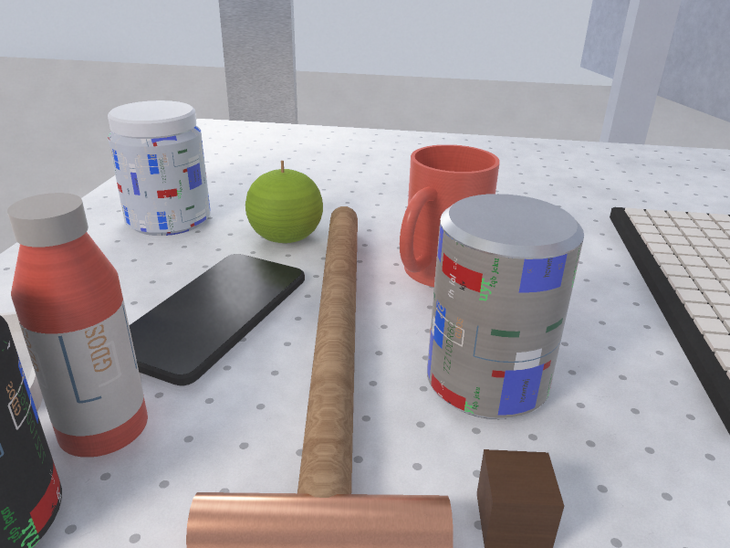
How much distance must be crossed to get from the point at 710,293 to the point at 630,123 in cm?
244.2

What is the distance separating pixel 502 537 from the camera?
26.2cm

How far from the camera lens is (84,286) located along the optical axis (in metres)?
0.268

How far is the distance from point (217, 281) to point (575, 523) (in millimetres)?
292

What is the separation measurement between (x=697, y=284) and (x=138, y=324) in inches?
15.89

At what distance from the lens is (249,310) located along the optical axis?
16.37 inches

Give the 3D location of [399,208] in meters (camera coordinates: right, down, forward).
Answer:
(0.034, -0.065, 0.598)

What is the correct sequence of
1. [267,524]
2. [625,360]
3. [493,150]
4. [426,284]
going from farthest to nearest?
[493,150] → [426,284] → [625,360] → [267,524]

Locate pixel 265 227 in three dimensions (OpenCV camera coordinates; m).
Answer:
(-0.083, -0.038, 0.496)

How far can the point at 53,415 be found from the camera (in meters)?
0.298

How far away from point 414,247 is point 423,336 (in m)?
0.083

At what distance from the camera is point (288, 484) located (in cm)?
29.5

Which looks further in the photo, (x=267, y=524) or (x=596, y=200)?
(x=596, y=200)

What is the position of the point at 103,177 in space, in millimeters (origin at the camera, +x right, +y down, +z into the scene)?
(-1132, -417, 2581)

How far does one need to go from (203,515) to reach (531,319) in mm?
178

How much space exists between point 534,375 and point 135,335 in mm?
250

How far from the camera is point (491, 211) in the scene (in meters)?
0.319

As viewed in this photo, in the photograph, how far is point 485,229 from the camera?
0.979 ft

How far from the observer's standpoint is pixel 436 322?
0.333m

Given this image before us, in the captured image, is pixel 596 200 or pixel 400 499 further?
pixel 596 200

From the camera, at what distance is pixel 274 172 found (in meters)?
0.506

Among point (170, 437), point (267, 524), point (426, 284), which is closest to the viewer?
point (267, 524)

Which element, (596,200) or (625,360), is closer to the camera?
(625,360)
